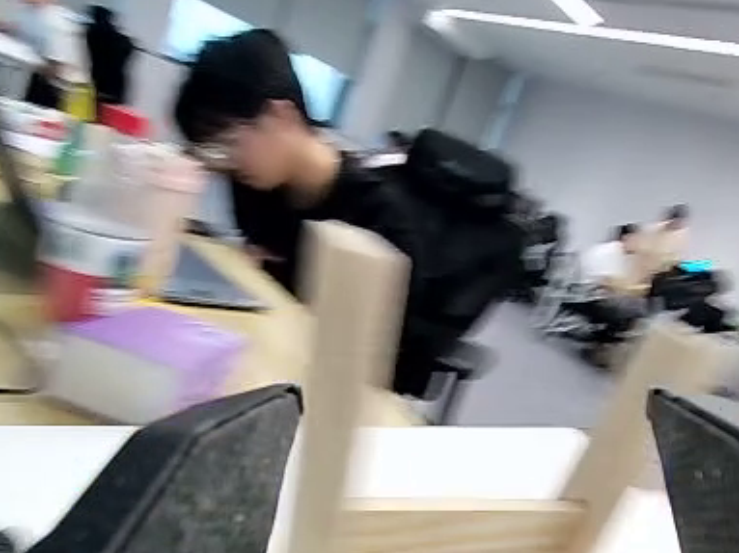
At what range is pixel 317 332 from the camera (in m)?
0.17

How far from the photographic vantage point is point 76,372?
18.62 inches

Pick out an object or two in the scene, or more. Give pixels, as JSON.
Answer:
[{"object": "legs", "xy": [334, 494]}]

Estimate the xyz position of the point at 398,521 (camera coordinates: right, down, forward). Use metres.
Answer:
(0.010, 0.088, 0.201)

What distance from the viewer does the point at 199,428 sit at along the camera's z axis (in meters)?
0.07

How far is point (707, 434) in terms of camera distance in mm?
69

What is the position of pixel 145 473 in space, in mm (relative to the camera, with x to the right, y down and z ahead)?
(-23, 21, 64)

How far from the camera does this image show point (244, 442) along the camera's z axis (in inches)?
3.09

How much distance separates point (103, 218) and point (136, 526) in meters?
0.55

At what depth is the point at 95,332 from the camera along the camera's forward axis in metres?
0.48

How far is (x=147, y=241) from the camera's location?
0.58m

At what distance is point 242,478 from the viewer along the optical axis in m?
0.08
